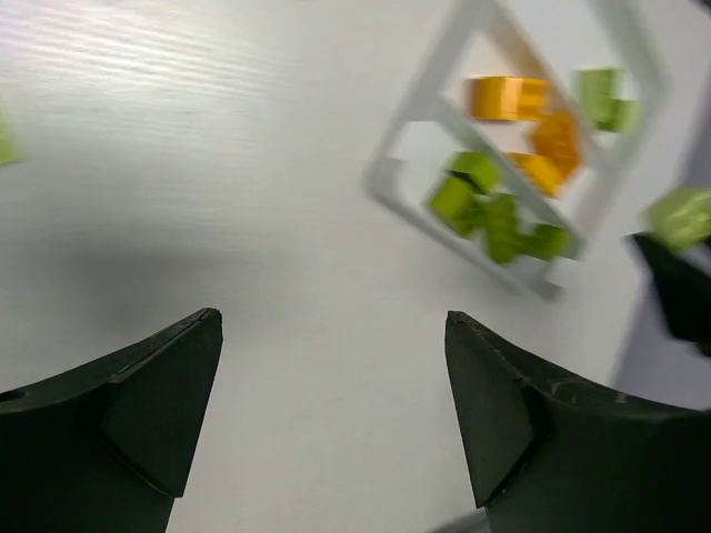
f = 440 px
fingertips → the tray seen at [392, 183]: 22.6 cm
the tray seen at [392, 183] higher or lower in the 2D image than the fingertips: higher
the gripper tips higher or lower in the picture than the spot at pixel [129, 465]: higher
